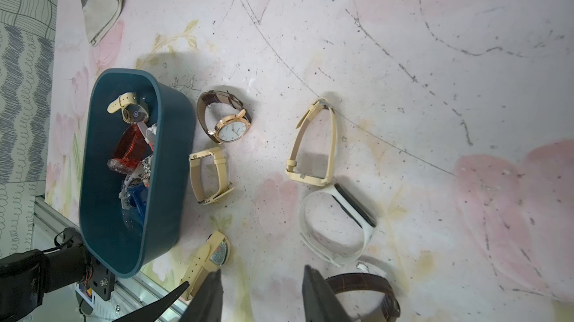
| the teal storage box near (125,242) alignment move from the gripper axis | left: 21 centimetres, down: 18 centimetres |
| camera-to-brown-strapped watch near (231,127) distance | 25 centimetres |
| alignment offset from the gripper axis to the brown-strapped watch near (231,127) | left: 3 centimetres, up: 0 centimetres |
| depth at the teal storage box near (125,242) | 34 centimetres |
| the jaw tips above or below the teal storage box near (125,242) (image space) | below |
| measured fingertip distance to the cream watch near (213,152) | 19 centimetres |
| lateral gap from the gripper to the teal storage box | left: 21 centimetres |
